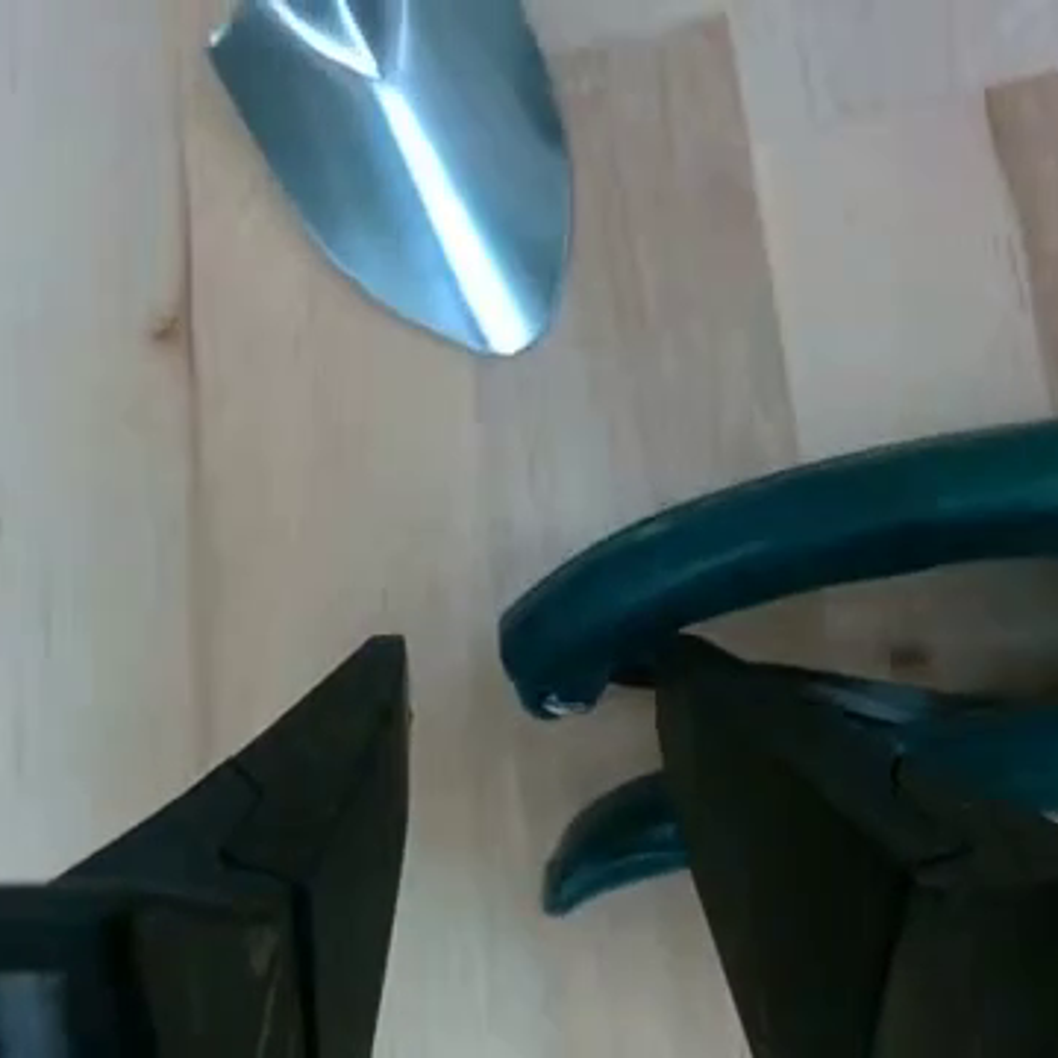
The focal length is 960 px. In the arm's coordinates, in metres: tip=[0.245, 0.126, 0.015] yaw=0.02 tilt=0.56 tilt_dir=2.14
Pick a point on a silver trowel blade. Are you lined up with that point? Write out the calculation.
Silver trowel blade: pixel (392, 89)
Where the gripper would land: (559, 684)
Error right in the picture ≈ -0.028 m
Error up in the picture ≈ 0.088 m
Picture right, in the arm's axes = (cos(yaw), sin(yaw)) = (cos(0.02), sin(0.02)) = (1.000, 0.020)
Picture up, in the arm's axes = (-sin(yaw), cos(yaw)) = (-0.020, 1.000)
Move = error right × picture right + error up × picture up = -0.028 × (1.000, 0.020) + 0.088 × (-0.020, 1.000) = (-0.030, 0.087) m
New position = tip + move = (0.245, 0.126) + (-0.030, 0.087) = (0.215, 0.213) m
Distance to move = √((-0.030)² + 0.087²) = 0.092 m
Lined up (within 0.02 m)? 0.092 ≥ 0.02, so no
